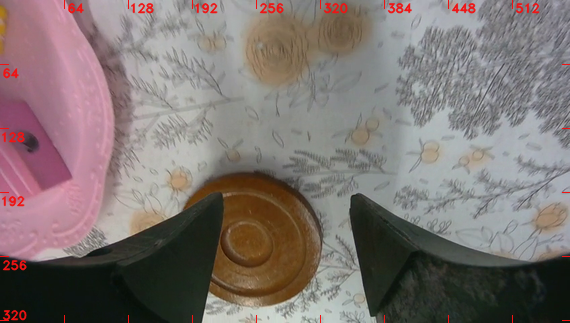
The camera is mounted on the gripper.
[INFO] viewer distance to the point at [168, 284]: 84mm
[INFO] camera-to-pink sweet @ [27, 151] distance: 200mm
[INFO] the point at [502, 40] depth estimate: 169mm
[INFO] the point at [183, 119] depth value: 206mm
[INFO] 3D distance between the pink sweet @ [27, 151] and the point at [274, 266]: 193mm
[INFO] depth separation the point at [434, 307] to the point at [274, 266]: 155mm
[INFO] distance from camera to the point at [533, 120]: 179mm
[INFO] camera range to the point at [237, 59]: 190mm
